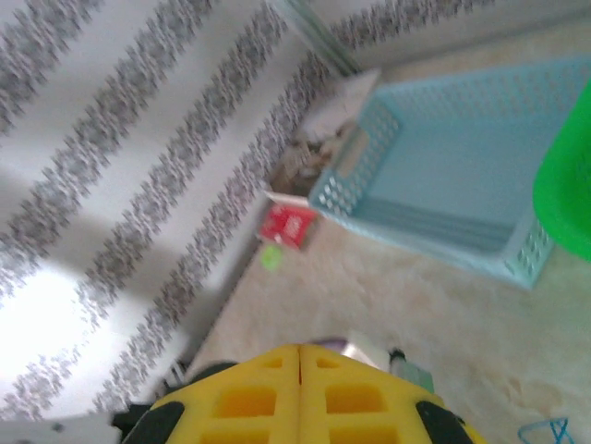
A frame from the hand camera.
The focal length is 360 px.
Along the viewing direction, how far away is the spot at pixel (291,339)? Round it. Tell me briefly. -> That's 0.53 metres.
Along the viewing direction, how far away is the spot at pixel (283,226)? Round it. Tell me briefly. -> That's 0.68 metres.
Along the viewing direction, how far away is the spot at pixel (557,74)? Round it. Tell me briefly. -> That's 0.34 metres.
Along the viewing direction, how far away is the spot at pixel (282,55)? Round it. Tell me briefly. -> That's 0.74 metres.
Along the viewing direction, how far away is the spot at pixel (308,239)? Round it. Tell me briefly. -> That's 0.62 metres.
